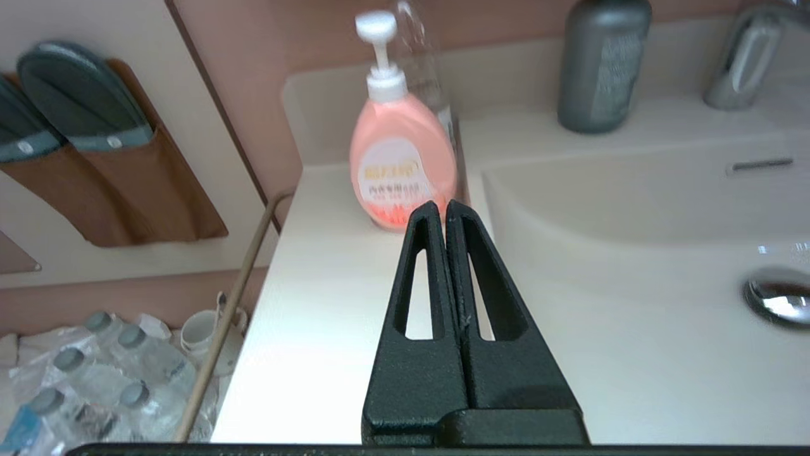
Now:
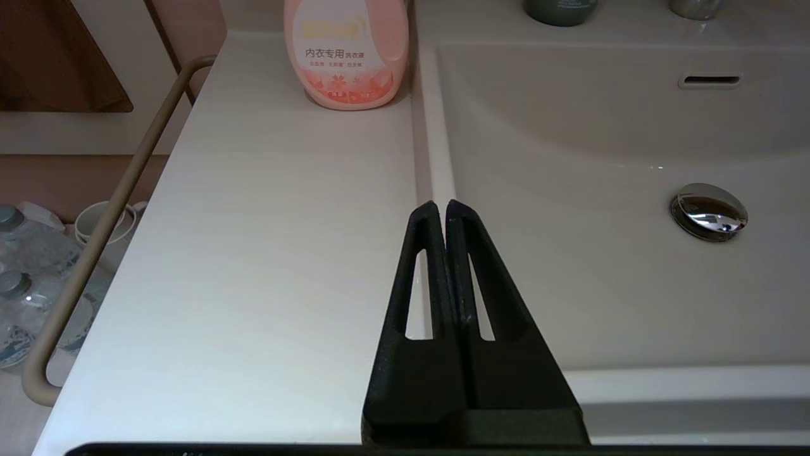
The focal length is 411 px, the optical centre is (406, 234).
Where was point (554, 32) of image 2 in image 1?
[591, 140]
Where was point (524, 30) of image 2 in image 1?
[562, 142]
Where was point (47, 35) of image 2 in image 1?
[170, 190]
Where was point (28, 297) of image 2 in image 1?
[146, 406]
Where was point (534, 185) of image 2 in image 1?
[592, 284]
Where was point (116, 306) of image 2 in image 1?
[224, 430]
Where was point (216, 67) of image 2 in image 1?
[296, 197]
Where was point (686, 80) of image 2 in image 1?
[734, 168]
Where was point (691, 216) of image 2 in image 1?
[768, 303]
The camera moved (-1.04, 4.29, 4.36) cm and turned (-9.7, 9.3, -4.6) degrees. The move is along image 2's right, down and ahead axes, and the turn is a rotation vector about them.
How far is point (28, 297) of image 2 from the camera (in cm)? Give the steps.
Match in image 1: (146, 406)
Lens distortion: small
Without the rotation = (146, 406) rotated by (9.7, -9.3, 4.6) degrees = (47, 320)
Parallax in y = 320 − 297 = 23 px
Pixels from centre = 320 − 234 = 86 px
Depth = (focal length × move down − pixels from centre × move ahead) / parallax = (411 × 4.29 − 86 × 4.36) / 23 = (1763.19 − 374.96) / 23 = 1388.23 / 23 = 60.4 cm
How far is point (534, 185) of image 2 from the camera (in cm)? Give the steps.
Match in image 1: (592, 284)
Lens distortion: small
Without the rotation = (592, 284) rotated by (9.7, -9.3, 4.6) degrees = (514, 224)
Parallax in y = 224 − 185 = 39 px
Pixels from centre = 224 − 234 = -10 px
Depth = (focal length × move down − pixels from centre × move ahead) / parallax = (411 × 4.29 − (-10) × 4.36) / 39 = (1763.19 − (-43.6)) / 39 = 1806.79 / 39 = 46.3 cm
